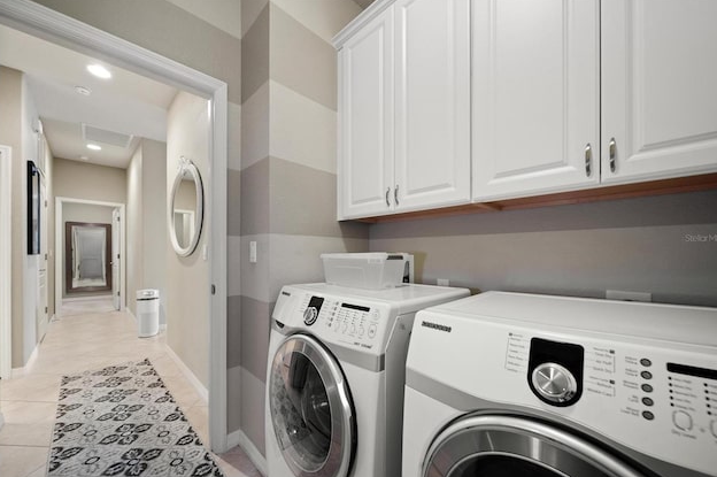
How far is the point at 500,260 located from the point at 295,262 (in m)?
1.04

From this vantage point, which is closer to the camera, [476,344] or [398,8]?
[476,344]

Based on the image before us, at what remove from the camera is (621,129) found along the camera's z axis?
0.91 m

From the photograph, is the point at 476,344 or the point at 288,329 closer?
the point at 476,344

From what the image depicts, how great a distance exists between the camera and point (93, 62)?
2.44 m

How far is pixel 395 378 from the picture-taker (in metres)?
1.00

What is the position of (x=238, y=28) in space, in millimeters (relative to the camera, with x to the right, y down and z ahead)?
(-729, -1276, 1832)

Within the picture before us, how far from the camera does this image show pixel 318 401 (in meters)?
1.17

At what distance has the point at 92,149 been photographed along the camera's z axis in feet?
16.1

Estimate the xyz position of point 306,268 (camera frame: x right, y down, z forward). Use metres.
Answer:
(-0.29, 0.17, 1.69)

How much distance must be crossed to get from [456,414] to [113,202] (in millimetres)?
7148

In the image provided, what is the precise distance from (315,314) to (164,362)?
9.20ft

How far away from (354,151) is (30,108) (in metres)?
3.64

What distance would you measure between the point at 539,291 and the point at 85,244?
11.2 m

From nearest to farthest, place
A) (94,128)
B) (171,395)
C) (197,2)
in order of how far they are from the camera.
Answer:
(197,2), (171,395), (94,128)

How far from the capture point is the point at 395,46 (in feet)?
4.88

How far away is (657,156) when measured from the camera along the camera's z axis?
86 centimetres

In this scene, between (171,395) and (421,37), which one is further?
(171,395)

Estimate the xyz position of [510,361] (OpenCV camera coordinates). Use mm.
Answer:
(349, 282, 694)

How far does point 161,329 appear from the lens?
426cm

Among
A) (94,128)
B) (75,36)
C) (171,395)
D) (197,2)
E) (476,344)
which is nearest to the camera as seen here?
(476,344)

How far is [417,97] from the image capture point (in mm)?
1404

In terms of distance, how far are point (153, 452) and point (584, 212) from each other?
8.30 feet
